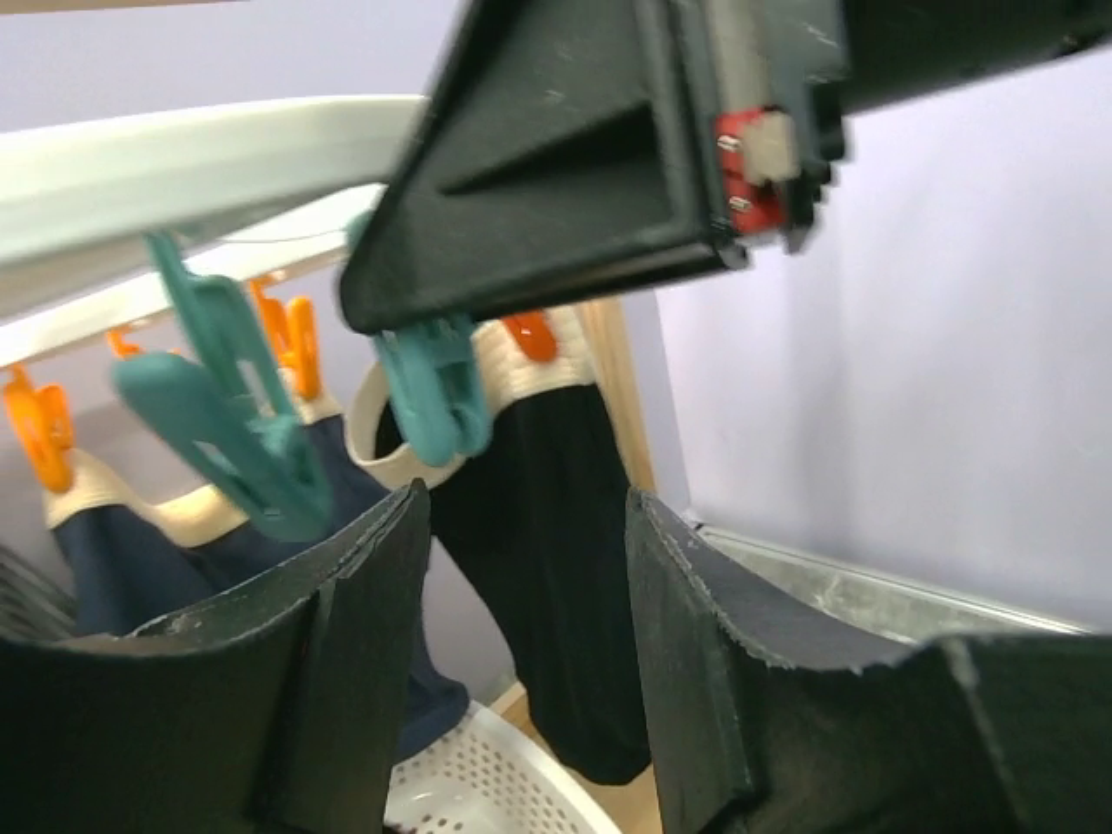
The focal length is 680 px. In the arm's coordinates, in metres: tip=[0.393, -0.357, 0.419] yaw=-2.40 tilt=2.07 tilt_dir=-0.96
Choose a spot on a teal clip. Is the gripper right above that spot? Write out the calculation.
Teal clip: pixel (430, 390)
Where the gripper would land: (526, 502)
Error right in the image ~ -0.014 m
Error up in the image ~ 0.004 m
Image right, in the arm's axes = (cos(yaw), sin(yaw)) = (cos(-2.40), sin(-2.40)) = (-0.737, -0.675)
Image up, in the arm's axes = (-sin(yaw), cos(yaw)) = (0.675, -0.737)
Move = error right * image right + error up * image up = -0.014 * (-0.737, -0.675) + 0.004 * (0.675, -0.737) = (0.013, 0.007) m
Goal = tip + move = (0.393, -0.357) + (0.013, 0.007) = (0.406, -0.350) m
Length of the move = sqrt(0.013**2 + 0.007**2) = 0.015 m
Lined up (within 0.02 m)? 0.015 < 0.02, so yes
